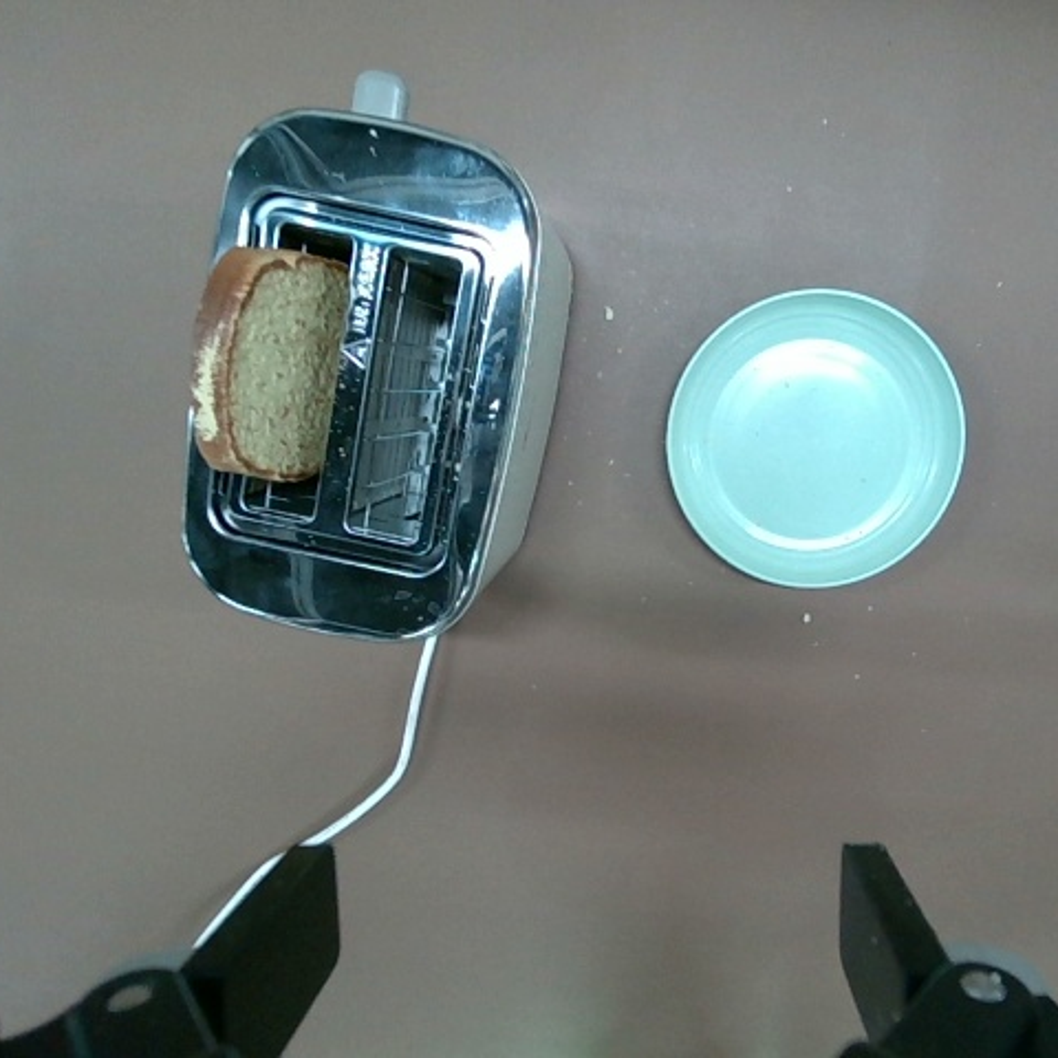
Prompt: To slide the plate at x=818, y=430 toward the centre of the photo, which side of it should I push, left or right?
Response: right

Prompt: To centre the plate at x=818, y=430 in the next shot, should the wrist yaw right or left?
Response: right

